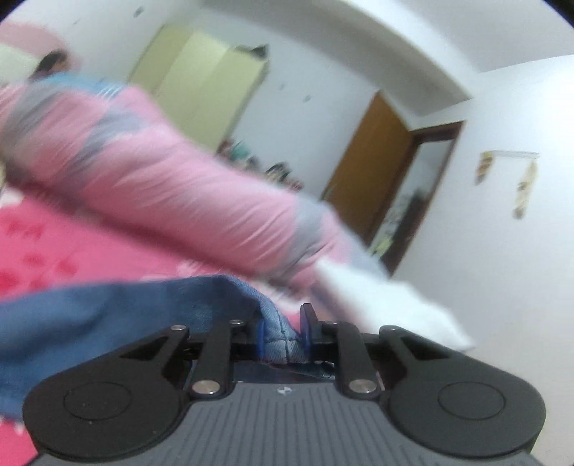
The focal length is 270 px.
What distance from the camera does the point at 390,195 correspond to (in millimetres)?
2511

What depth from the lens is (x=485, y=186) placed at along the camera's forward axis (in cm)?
129.8

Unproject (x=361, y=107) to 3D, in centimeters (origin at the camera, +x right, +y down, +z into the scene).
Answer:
(75.1, -138.4, 232.1)

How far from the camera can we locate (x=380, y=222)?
253.8 cm

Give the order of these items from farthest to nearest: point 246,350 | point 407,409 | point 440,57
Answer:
point 440,57, point 246,350, point 407,409

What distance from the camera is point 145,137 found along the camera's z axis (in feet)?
1.807

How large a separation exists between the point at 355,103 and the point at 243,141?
116.4 cm

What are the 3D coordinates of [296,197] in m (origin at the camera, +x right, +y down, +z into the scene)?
(0.034, -0.147, 0.787)

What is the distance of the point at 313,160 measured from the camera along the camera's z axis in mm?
2406

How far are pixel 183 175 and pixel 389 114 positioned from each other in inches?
87.32

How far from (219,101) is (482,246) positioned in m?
2.115

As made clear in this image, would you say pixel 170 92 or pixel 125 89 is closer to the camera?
pixel 125 89

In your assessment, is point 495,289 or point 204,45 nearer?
point 495,289

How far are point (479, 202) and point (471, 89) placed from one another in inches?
48.82

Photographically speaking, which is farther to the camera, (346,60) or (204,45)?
(346,60)

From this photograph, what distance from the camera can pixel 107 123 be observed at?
19.77 inches

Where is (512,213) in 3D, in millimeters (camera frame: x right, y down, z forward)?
(1218, -180, 1039)

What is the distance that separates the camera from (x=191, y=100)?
71.63 inches

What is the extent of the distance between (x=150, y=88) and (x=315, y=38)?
165.0cm

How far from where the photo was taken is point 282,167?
2.345 m

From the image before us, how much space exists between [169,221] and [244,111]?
79.01 inches

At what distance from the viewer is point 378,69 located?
2.185 metres

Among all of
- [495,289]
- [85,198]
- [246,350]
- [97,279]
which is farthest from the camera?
[495,289]
